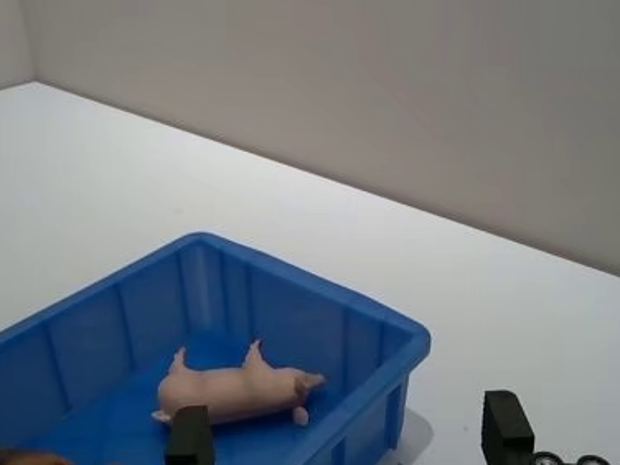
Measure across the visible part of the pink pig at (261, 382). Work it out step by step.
Actual size ≈ 9.0 cm
Edges: (162, 381), (322, 383)
Size in the image = √((322 − 162)² + (383 − 381)²) = 160 px
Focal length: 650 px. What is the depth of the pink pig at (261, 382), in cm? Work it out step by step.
Depth = focal length × actual size / size in the image = 650 × 9.0 / 160 = 36.6 cm
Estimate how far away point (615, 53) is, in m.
0.450
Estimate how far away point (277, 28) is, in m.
0.617
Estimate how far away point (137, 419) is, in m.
0.371
